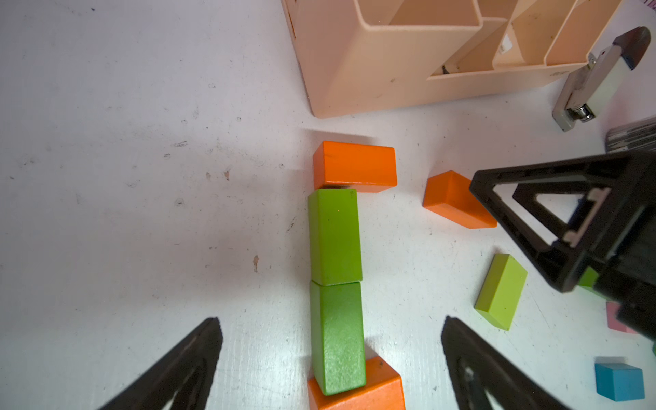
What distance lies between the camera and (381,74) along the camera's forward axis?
0.15m

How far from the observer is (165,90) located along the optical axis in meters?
0.16

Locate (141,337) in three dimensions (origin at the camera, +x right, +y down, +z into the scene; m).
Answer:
(-0.113, 0.077, 0.138)

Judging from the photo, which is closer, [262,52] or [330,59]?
[330,59]

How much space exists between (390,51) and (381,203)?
4.36 inches

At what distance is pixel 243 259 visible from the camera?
16.2 cm

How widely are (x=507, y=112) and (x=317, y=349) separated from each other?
0.32 meters

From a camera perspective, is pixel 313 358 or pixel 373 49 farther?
pixel 313 358

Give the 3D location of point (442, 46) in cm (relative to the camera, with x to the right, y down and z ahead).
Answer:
(6.9, -8.8, 13.9)

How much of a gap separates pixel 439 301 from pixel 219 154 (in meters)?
0.22

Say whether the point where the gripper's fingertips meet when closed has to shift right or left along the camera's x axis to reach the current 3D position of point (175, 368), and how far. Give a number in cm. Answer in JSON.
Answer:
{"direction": "left", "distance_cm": 4.6}

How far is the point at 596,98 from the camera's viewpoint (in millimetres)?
279

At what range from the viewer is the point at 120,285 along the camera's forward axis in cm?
13.8

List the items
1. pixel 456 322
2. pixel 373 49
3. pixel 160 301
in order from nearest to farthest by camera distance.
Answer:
pixel 456 322 → pixel 373 49 → pixel 160 301

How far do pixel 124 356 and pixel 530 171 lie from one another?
0.27 meters

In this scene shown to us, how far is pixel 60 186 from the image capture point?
136 mm

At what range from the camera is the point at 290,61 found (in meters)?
0.20

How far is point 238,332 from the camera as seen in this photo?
15.4 cm

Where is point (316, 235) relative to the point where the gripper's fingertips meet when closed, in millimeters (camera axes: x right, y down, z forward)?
(-8, -29, 63)

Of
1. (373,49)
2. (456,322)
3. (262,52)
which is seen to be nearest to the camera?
(456,322)

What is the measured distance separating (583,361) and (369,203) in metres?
0.31

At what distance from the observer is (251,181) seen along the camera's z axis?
17.1 centimetres

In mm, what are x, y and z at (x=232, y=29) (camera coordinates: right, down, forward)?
(-76, -129, 183)

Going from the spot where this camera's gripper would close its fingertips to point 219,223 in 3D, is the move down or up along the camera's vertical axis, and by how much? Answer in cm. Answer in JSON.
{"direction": "up", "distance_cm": 3.6}

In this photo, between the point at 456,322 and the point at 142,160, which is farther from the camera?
the point at 142,160

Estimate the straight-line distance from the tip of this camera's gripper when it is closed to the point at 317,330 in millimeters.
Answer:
65

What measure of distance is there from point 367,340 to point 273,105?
0.19 meters
